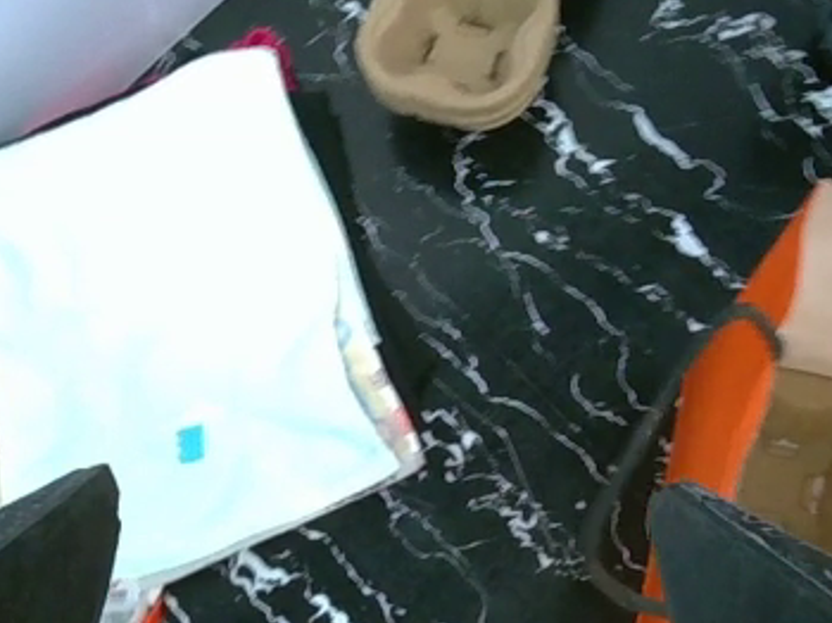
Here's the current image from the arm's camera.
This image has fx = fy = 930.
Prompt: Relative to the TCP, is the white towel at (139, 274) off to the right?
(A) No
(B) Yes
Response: (A) No

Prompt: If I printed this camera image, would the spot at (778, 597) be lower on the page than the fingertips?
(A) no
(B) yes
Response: (B) yes

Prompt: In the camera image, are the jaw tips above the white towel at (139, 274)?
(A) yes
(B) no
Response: (B) no

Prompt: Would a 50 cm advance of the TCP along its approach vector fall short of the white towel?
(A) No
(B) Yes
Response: (A) No

